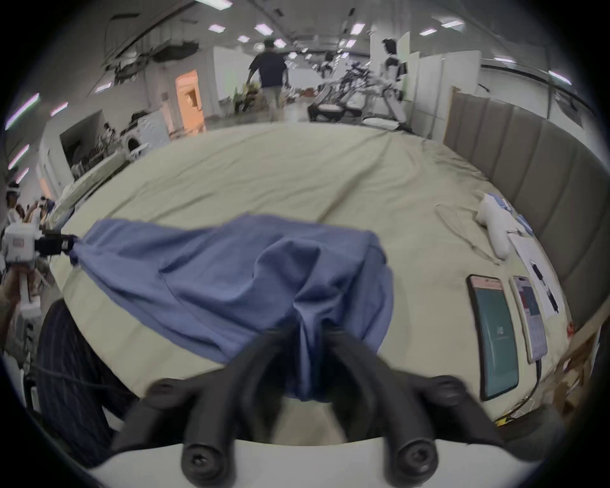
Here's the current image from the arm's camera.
**Quick one: depth of point (158, 287)?**
14.5 cm

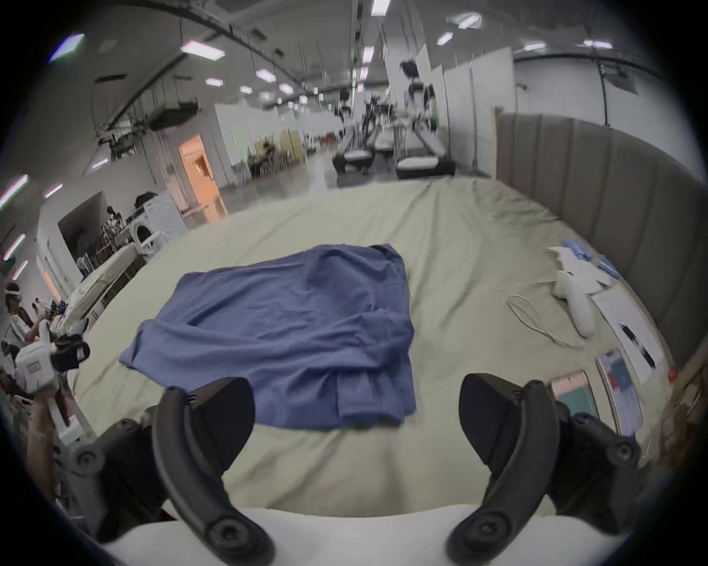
**Quick one: depth of point (402, 125)?**
289.0 cm

